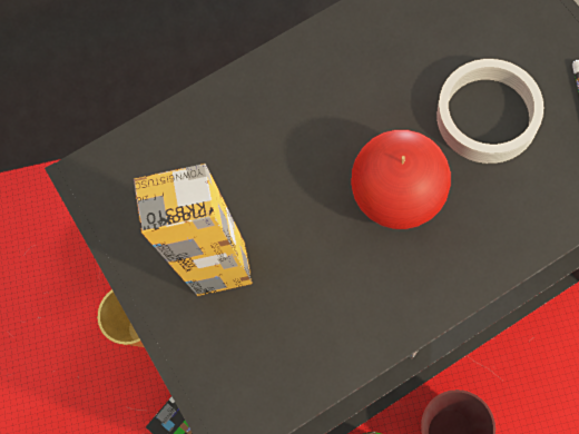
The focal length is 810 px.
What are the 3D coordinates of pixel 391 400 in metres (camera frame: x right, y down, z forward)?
(0.136, 0.246, 1.071)

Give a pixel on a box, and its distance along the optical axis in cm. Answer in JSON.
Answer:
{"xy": [193, 228], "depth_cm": 53.6}

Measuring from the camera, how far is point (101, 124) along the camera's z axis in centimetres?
162.6

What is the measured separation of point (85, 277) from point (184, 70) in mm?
493

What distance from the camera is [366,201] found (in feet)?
2.14

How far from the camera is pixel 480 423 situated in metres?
1.01

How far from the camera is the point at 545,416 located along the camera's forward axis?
105.5cm

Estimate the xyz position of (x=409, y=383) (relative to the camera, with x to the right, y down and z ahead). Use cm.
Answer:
(16.1, 22.4, 107.5)

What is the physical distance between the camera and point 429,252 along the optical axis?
2.266 ft

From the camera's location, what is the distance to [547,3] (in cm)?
75.7

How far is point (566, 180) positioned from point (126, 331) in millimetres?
664

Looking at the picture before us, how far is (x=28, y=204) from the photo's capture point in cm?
122.0

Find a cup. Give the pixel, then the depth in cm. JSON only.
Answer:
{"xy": [458, 427], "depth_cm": 105.8}

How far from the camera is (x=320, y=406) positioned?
658mm

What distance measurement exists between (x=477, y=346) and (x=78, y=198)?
596 millimetres
